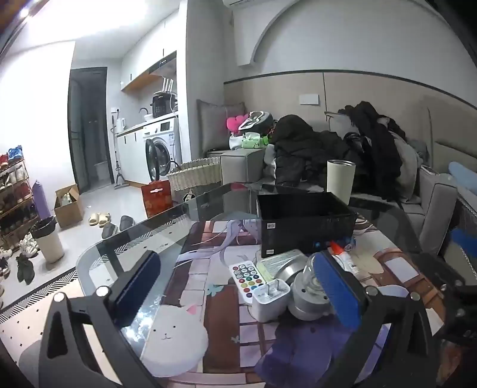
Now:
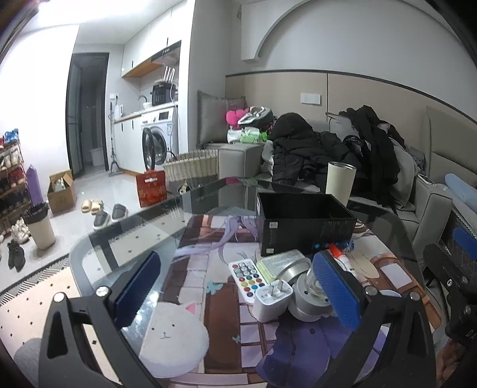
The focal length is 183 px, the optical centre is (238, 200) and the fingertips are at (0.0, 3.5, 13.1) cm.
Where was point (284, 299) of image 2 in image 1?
[281, 298]
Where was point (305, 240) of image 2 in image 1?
[305, 239]
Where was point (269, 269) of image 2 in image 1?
[268, 270]
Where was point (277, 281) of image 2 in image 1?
[274, 280]
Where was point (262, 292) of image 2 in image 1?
[259, 292]
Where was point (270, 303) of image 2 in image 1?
[267, 302]
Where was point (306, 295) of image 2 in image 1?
[303, 293]
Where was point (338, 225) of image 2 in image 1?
[337, 222]
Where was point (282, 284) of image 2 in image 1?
[279, 283]
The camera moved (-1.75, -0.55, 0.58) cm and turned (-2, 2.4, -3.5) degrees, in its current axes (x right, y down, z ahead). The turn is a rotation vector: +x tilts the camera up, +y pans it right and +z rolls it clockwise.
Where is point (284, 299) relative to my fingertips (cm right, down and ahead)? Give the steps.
Match in image 1: (281, 298)
Lens distortion: too large to triangulate
Depth by eye ~ 17.6 cm
Right of the camera ~ 5.0 cm
Down from the camera ~ 10.9 cm
Offset = (right, down, depth) - fingertips = (5.0, 10.9, 17.6) - (0.0, 3.5, 13.1) = (5.0, 7.4, 4.5) cm
Between the fingers? no
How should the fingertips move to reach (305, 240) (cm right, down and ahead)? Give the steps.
Match in image 1: (305, 239)
Lens distortion: too large to triangulate
Depth by eye ~ 29.2 cm
Right of the camera ~ 11.5 cm
Down from the camera ~ 6.8 cm
Offset = (right, down, depth) - fingertips = (11.5, 6.8, 29.2) - (0.0, 3.5, 13.1) = (11.5, 3.3, 16.1) cm
Between the fingers? no
